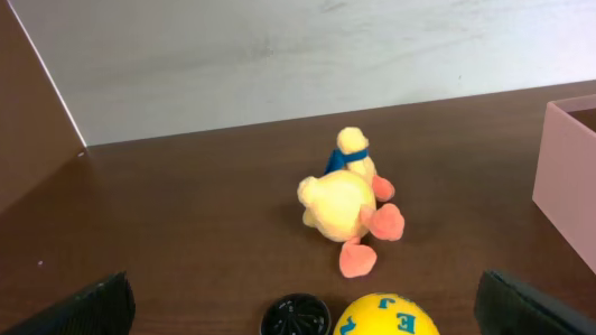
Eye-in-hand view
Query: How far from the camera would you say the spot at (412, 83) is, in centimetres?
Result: 58.7 cm
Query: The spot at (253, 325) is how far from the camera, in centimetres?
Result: 29.3 cm
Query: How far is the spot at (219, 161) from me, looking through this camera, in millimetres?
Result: 560 mm
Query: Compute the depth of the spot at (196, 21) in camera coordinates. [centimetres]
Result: 58.4 cm
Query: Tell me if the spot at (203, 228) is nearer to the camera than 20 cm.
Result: nope
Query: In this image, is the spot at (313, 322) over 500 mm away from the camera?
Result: nope
